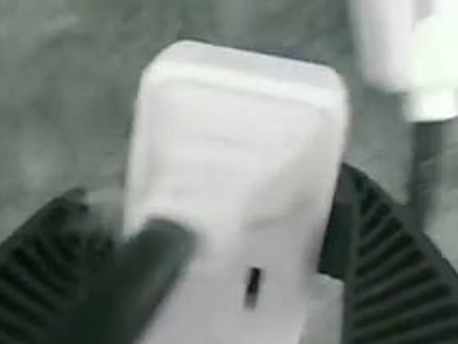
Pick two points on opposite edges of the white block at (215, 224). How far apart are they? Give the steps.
Actual size ≈ 3.0 cm
Opposite edges: (124, 207), (319, 244)
Apparent size = √((319 - 124)² + (244 - 207)²) = 198 px
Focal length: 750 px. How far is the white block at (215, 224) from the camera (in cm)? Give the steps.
Depth = focal length × actual size / apparent size = 750 × 3.0 / 198 = 11.4 cm
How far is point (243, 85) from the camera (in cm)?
11.0
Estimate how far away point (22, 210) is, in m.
0.157
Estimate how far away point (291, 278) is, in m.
0.114
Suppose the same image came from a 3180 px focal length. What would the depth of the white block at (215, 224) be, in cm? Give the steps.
Depth = focal length × actual size / apparent size = 3180 × 3.0 / 198 = 48.2 cm
